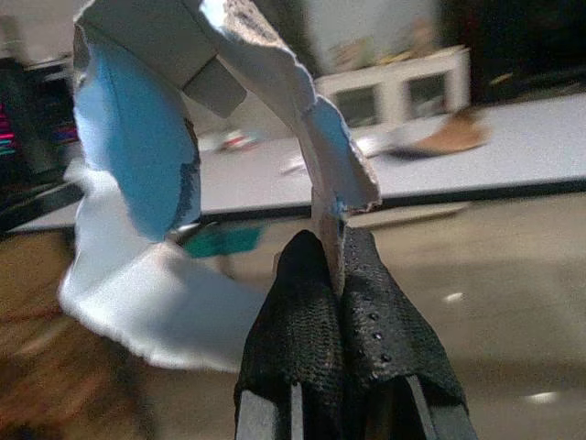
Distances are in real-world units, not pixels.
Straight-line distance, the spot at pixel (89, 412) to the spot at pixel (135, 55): 103.7cm.
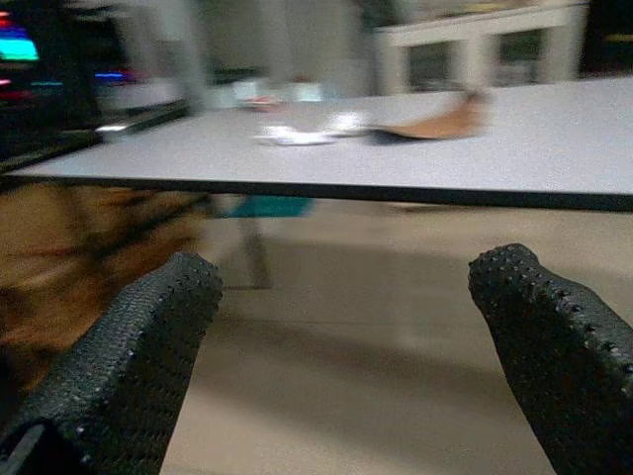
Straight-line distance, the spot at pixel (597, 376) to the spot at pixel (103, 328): 7.9cm.
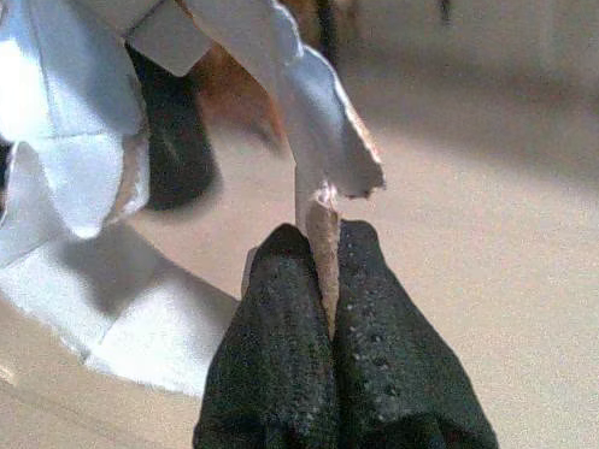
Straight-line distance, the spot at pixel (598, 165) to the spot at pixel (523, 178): 13.5cm.
